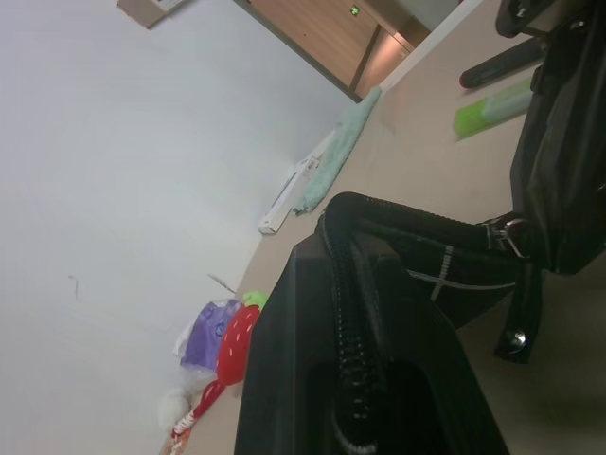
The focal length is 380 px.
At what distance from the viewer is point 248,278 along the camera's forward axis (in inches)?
29.82

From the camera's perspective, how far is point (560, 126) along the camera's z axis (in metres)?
0.10

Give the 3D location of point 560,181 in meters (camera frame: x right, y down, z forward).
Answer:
(0.069, -0.013, 0.097)

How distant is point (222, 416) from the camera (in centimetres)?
46.1

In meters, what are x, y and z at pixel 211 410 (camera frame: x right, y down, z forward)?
(-0.122, 0.245, 0.503)

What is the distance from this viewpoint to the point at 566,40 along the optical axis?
0.11m

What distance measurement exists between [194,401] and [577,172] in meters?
0.60

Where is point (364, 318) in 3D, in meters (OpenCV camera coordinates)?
(0.011, 0.015, 0.063)

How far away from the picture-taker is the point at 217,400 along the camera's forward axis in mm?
508

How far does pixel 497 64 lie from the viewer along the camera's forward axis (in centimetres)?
34.8

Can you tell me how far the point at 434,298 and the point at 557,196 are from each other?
4.3 centimetres

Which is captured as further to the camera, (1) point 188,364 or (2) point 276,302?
(1) point 188,364

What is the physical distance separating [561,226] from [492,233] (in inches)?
0.67

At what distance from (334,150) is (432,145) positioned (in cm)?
31.7

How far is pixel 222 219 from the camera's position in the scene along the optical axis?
82.7 cm

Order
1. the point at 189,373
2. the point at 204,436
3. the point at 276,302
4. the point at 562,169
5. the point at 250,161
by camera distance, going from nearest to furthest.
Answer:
the point at 276,302
the point at 562,169
the point at 204,436
the point at 189,373
the point at 250,161

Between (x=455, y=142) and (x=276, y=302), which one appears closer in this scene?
(x=276, y=302)

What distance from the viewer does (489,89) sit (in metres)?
0.36

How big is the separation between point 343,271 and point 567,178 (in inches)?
2.77

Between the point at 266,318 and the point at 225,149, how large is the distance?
2.868ft

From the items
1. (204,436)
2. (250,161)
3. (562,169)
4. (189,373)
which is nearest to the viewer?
(562,169)

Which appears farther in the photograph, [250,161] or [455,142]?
[250,161]

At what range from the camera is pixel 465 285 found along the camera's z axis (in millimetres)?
106
